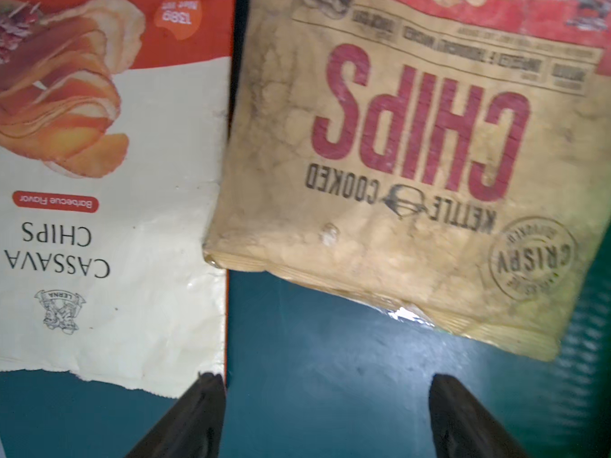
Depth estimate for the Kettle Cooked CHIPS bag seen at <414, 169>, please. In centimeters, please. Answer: 15.6
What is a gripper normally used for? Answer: It is used to grasp and hold objects.
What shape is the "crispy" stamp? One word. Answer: Round
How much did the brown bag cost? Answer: The photo doesn't show its price, so I can't tell.
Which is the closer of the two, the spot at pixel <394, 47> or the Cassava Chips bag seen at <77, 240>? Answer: spot at pixel <394, 47>
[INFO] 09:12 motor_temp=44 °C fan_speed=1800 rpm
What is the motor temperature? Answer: 44 °C
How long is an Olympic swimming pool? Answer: 50 metres
